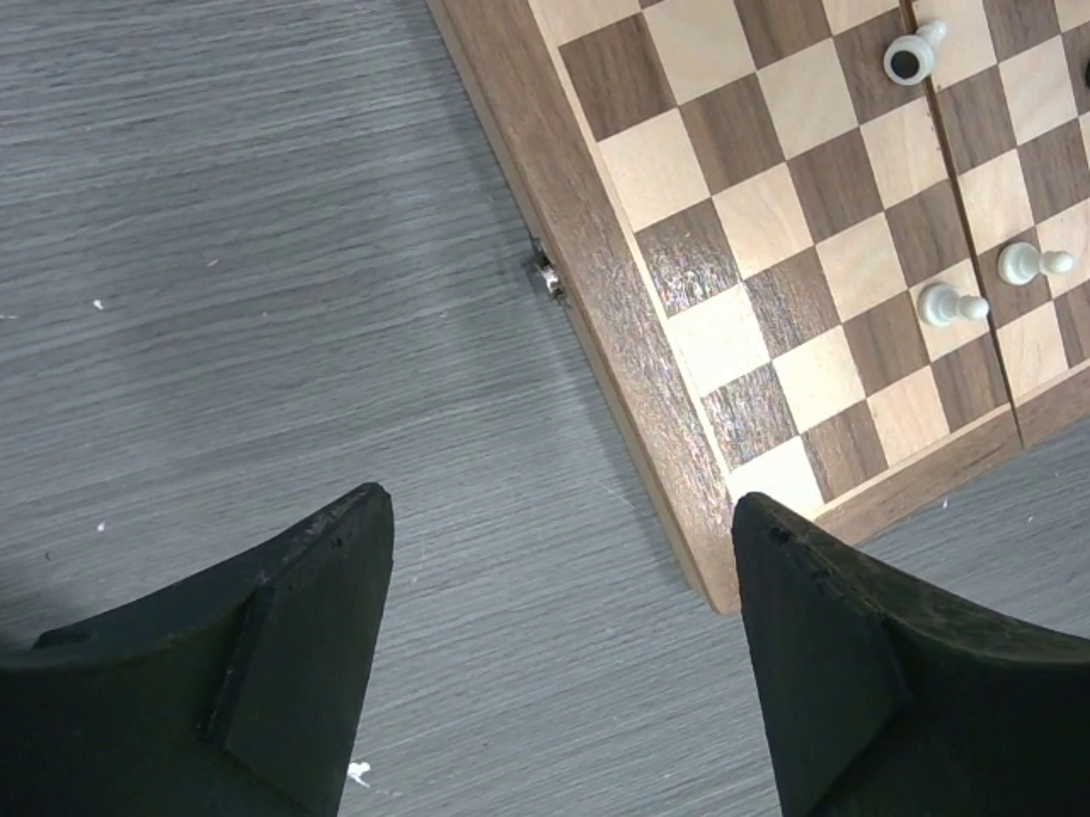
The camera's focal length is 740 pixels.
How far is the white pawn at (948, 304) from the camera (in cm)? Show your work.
Actual span ≈ 2.4 cm
Endpoints: (918, 304), (988, 304)
Apparent span = 988 − 918 = 70 px
Depth = focal length × actual span ÷ apparent span = 740 × 2.4 ÷ 70 = 25.4 cm
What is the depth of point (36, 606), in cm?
24.1
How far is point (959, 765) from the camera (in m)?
0.062
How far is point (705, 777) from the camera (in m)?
0.320
